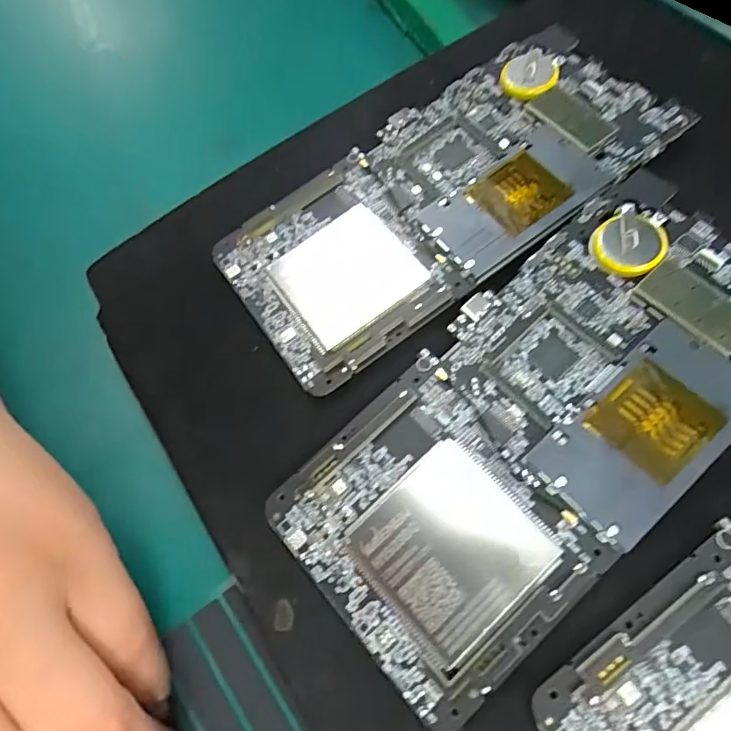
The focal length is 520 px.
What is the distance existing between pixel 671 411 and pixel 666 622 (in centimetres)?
5.1

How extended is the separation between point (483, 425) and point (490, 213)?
70 mm

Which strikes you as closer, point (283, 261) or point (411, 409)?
point (411, 409)

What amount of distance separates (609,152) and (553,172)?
2.1cm

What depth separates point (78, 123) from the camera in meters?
0.687

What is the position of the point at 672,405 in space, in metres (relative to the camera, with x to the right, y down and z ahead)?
(0.080, 0.010, 0.136)

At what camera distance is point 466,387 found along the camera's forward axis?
149 millimetres

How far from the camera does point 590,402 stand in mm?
140

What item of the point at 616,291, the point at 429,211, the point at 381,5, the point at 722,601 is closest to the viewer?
the point at 722,601

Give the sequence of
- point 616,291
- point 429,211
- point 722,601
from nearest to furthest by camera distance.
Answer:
point 722,601 → point 616,291 → point 429,211

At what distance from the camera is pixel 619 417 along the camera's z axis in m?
0.137

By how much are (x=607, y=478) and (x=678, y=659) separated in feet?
0.139

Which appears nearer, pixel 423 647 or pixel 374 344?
pixel 423 647

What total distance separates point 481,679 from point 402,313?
99mm

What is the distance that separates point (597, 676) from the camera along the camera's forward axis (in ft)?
0.395

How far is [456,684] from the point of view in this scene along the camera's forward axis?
0.124 metres

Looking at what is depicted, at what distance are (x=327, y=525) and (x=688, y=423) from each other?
0.322ft

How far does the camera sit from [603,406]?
0.457ft

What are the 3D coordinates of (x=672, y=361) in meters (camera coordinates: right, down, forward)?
(0.082, -0.001, 0.139)

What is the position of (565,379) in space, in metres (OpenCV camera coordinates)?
(0.056, 0.004, 0.146)

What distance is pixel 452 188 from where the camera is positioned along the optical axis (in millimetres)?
176

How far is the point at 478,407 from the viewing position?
0.147m

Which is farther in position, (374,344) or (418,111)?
(418,111)
